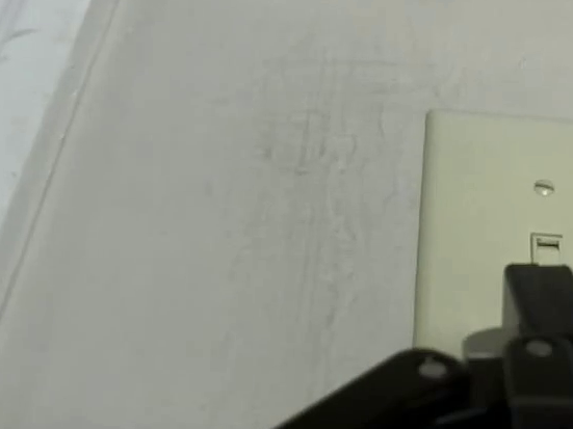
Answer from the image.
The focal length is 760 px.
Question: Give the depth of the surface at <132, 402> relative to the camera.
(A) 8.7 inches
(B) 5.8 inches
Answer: (A)

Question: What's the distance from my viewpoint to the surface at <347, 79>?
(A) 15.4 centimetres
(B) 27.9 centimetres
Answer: (B)

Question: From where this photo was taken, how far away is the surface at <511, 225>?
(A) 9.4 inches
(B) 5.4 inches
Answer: (A)

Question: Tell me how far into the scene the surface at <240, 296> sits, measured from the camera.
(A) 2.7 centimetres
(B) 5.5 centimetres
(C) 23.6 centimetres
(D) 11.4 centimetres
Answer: (C)

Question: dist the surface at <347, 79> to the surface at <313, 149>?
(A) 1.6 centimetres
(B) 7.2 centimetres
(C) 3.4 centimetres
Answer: (C)

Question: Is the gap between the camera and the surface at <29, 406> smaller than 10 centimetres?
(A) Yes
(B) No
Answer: (B)

